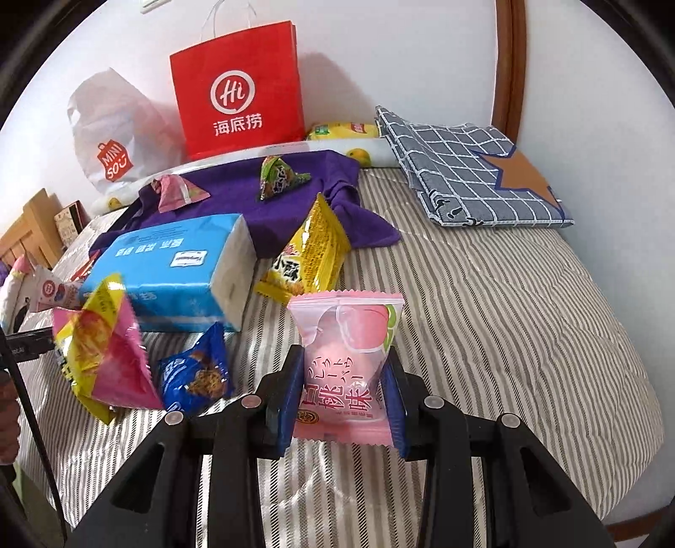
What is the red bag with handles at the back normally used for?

Carrying purchases or other items

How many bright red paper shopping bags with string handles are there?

One

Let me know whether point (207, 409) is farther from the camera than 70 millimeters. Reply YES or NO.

YES.

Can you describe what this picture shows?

A black two-jaw gripper is at a pink snack packet on a striped cloth surface, with other colourful packets, a blue package, shopping bags and folded fabric around it.

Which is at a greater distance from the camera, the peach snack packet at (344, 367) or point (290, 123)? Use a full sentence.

Seen from the camera, of the peach snack packet at (344, 367) and point (290, 123) the further one is point (290, 123).

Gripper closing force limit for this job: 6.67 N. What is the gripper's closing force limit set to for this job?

6.67 N

